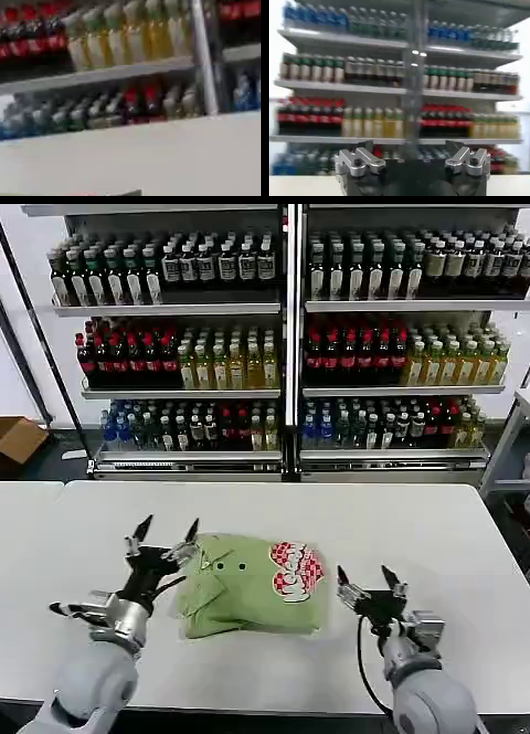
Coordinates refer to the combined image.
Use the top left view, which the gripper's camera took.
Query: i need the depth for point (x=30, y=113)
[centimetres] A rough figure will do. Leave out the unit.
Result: 156
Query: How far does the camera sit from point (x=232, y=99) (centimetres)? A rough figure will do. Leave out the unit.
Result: 129
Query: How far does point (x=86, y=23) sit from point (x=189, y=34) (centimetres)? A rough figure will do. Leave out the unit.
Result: 36
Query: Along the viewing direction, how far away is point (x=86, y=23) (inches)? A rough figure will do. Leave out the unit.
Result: 54
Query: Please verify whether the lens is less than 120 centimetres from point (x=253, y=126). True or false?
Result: True.
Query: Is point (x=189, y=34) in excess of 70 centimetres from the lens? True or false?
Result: True.
